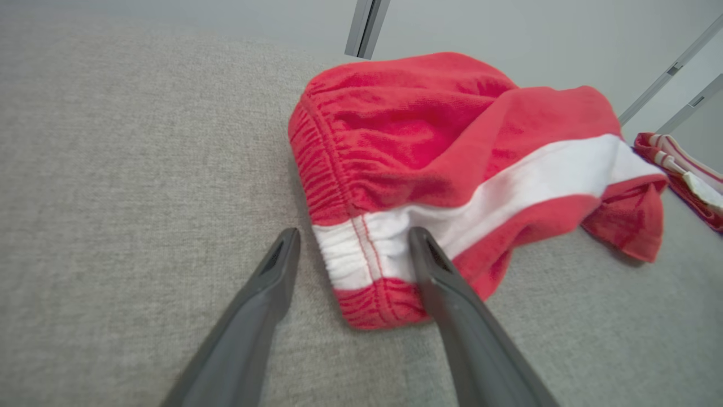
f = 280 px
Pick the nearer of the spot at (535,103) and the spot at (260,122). spot at (535,103)
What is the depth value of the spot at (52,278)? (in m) 0.077
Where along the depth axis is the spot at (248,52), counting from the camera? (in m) 0.211
